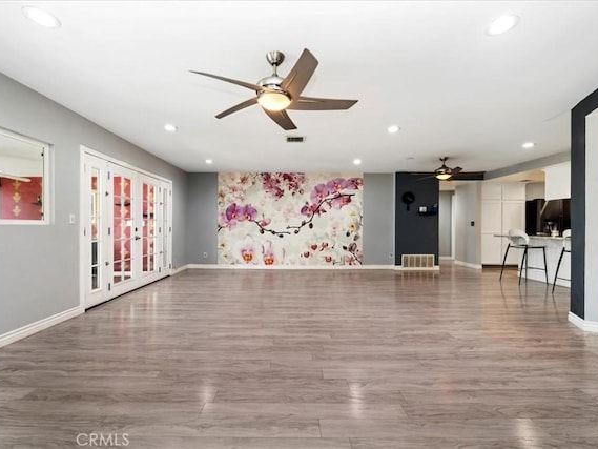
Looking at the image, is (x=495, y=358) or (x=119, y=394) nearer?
(x=119, y=394)

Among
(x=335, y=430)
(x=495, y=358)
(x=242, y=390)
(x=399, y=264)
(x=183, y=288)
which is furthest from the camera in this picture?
(x=399, y=264)

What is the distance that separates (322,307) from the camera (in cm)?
417

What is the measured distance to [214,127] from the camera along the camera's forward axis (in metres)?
4.20

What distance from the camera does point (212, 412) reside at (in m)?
1.78

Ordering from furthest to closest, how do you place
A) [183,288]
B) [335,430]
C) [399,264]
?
[399,264]
[183,288]
[335,430]

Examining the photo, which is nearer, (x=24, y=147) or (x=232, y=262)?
(x=24, y=147)

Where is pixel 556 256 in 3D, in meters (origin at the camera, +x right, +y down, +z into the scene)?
(5.13, 0.63, 6.01)

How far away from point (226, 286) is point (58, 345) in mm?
2960

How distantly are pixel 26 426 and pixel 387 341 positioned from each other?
2776mm

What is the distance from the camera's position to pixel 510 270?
7.73 m

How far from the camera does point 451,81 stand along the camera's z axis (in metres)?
2.90

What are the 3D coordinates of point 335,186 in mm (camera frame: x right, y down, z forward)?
(970, -1011, 7860)

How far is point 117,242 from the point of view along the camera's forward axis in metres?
4.74

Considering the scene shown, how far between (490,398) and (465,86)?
2775mm

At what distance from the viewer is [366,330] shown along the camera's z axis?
10.6 feet

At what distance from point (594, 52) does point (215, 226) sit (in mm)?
7227

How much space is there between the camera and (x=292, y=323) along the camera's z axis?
136 inches

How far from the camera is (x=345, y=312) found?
393 cm

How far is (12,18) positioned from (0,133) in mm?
1339

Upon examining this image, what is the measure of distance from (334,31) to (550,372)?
3072 millimetres

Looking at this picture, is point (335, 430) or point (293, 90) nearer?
point (335, 430)

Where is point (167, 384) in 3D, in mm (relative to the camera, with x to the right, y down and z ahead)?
(-948, 1149, 2072)
